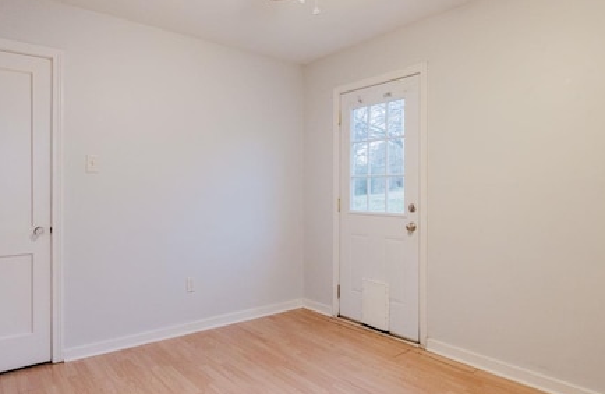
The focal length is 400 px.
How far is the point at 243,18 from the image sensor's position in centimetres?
285

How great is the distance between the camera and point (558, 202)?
2.51 metres

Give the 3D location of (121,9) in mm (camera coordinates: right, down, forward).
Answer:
(-1262, -1314, 2590)

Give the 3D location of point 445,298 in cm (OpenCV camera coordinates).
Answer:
(99, 72, 300)

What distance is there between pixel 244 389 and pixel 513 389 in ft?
5.22

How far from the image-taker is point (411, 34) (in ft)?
10.3

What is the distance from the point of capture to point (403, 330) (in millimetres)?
3229

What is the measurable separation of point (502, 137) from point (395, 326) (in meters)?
1.62

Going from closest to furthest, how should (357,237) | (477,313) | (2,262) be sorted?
1. (2,262)
2. (477,313)
3. (357,237)

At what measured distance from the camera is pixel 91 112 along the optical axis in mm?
2613

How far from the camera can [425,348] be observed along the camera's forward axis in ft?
10.1

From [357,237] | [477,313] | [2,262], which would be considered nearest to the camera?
[2,262]

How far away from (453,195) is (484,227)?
0.96 feet

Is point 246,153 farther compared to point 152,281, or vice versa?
point 246,153

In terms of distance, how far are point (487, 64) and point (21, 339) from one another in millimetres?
3521

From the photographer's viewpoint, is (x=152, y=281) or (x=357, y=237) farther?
(x=357, y=237)

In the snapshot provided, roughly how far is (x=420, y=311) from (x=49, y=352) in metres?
2.64

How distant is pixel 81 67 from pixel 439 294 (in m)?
3.02

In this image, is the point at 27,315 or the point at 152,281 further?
the point at 152,281

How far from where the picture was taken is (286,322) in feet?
11.7

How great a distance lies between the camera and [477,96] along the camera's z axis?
9.25 ft

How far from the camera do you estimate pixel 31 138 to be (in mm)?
2358

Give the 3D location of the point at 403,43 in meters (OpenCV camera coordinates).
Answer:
(0.76, -1.19, 3.18)
